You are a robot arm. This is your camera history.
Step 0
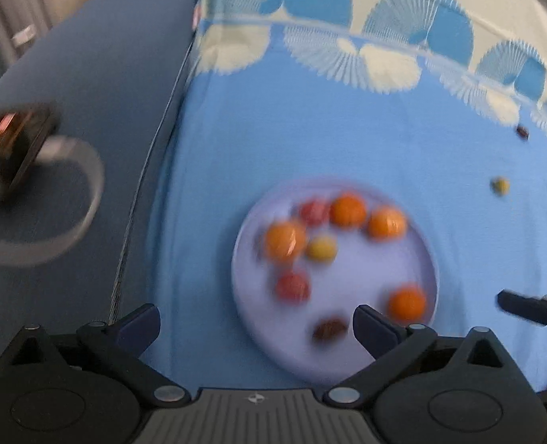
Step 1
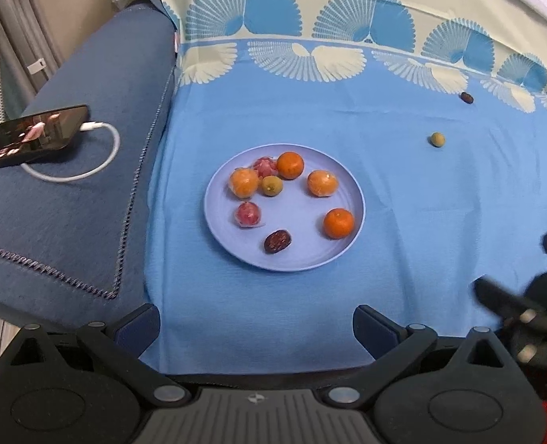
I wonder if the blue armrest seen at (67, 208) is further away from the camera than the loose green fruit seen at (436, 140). No.
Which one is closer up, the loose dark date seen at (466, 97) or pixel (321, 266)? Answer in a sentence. Pixel (321, 266) is closer to the camera.
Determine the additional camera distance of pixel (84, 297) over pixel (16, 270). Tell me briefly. About 4.4 cm further away.
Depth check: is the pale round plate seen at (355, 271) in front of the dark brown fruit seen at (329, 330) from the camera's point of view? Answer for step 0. No.
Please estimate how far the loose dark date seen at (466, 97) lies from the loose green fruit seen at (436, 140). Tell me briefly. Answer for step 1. Estimated: 23.5 cm.
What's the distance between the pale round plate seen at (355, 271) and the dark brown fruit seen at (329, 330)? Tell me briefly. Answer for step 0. Around 6.9 cm, point to point.
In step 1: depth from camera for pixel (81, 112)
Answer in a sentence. That's 25.4 cm.
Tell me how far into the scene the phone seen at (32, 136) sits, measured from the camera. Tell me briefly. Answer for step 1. About 23.0 cm from the camera.
